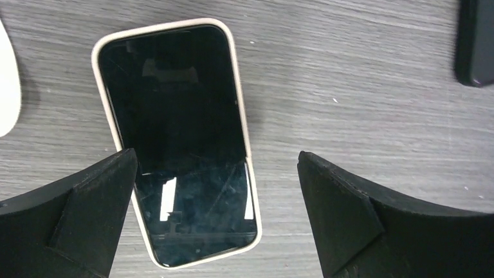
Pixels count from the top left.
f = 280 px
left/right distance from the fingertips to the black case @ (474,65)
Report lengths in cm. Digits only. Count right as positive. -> 17.2
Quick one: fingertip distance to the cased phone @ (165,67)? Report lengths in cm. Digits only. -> 5.5
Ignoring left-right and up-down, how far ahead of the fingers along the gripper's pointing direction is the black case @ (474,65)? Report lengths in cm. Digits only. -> 6.5
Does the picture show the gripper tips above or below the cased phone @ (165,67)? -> below
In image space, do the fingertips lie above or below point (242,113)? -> below
